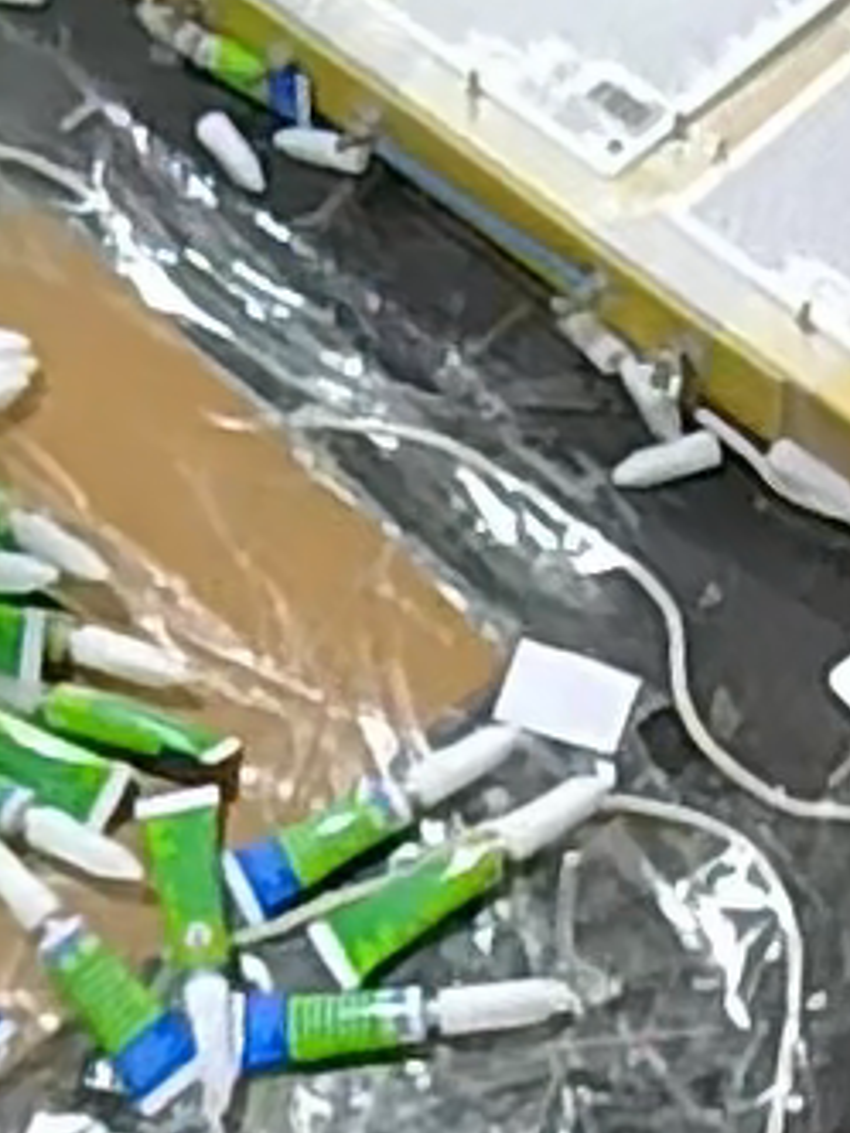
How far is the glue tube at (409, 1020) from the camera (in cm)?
53.9
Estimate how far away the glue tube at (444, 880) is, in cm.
56.4
